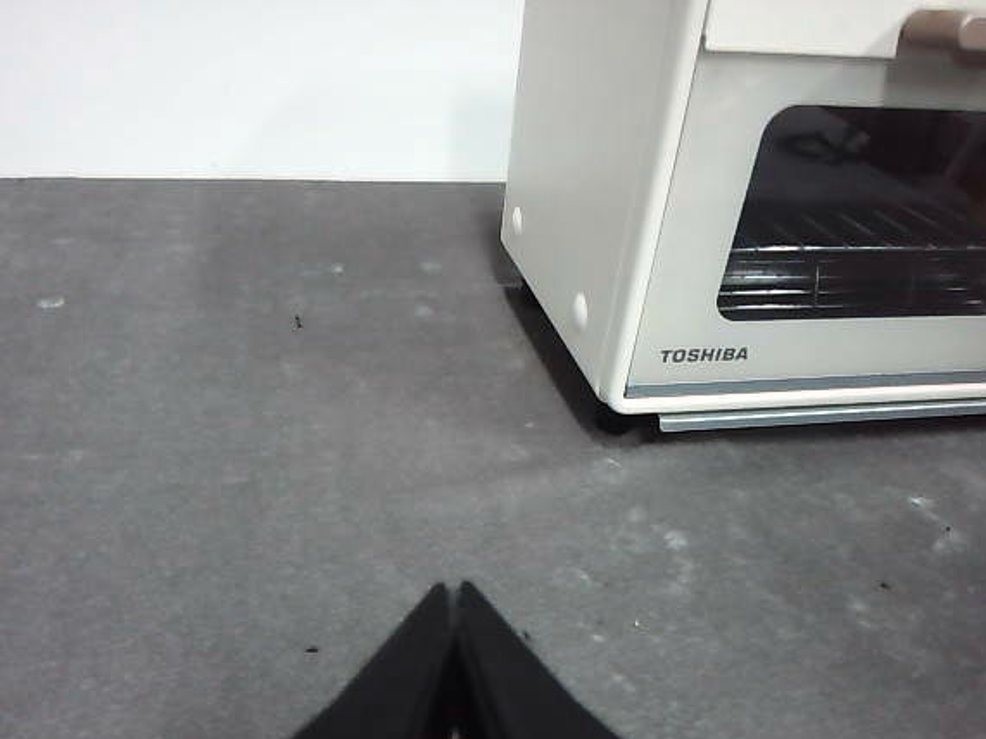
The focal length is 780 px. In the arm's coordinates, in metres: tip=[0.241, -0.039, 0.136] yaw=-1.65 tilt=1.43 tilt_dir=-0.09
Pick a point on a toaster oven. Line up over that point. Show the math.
Toaster oven: pixel (750, 199)
Spot straight below the gripper: below the picture
Error right in the picture ≈ 0.113 m
Error up in the picture ≈ 0.212 m
Picture right, in the arm's axes = (cos(yaw), sin(yaw)) = (cos(-1.65), sin(-1.65)) = (-0.079, -0.997)
Picture up, in the arm's axes = (-sin(yaw), cos(yaw)) = (0.997, -0.079)
Move = error right × picture right + error up × picture up = 0.113 × (-0.079, -0.997) + 0.212 × (0.997, -0.079) = (0.202, -0.129) m
Target = tip + move = (0.241, -0.039) + (0.202, -0.129) = (0.443, -0.168) m
Distance to move = √(0.202² + (-0.129)²) = 0.240 m
Lined up before the move (within 0.02 m)? 0.240 ≥ 0.02, so no
